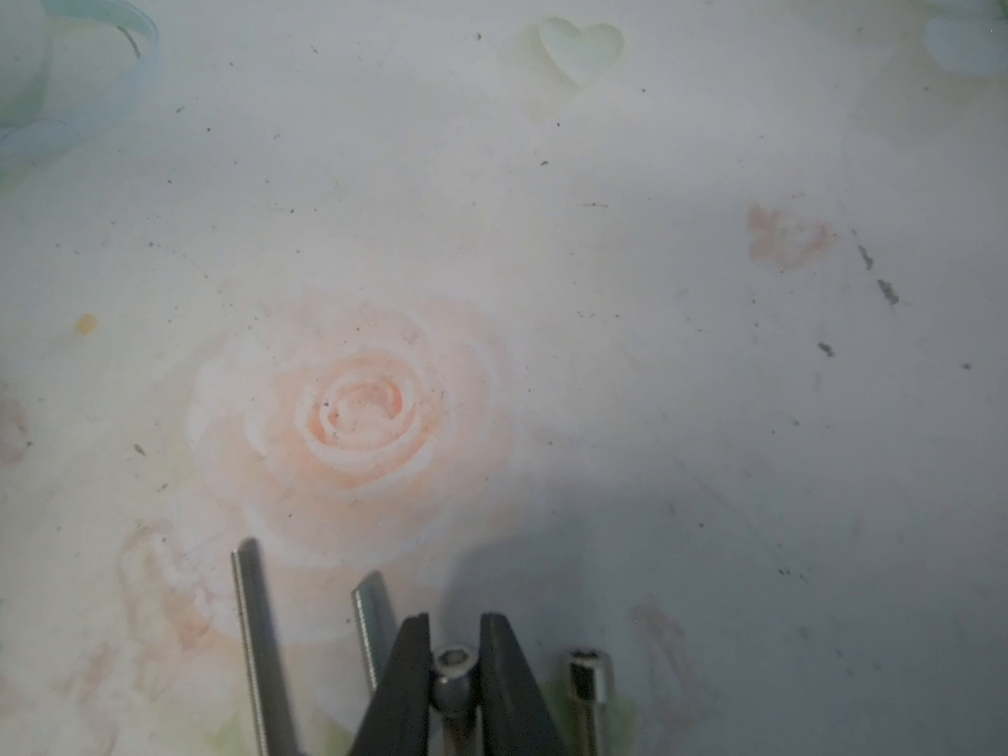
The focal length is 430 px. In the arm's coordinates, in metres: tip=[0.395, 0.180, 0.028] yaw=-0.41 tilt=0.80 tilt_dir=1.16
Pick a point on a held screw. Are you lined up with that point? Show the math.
Held screw: at (452, 674)
Going straight down, the gripper lands at: (447, 633)
Gap right in the image ~ 0.001 m
Gap up in the image ~ -0.005 m
Image right, in the arm's axes = (cos(yaw), sin(yaw)) = (cos(-0.41), sin(-0.41)) = (0.917, -0.399)
Image up, in the arm's axes = (-sin(yaw), cos(yaw)) = (0.399, 0.917)
Move = gap right * image right + gap up * image up = 0.001 * (0.917, -0.399) + (-0.005) * (0.399, 0.917) = (-0.001, -0.005) m
Goal = tip + move = (0.395, 0.180) + (-0.001, -0.005) = (0.394, 0.175) m
Length of the move = sqrt((-0.001)**2 + (-0.005)**2) = 0.005 m
Lined up (within 0.02 m)? 0.005 < 0.02, so yes
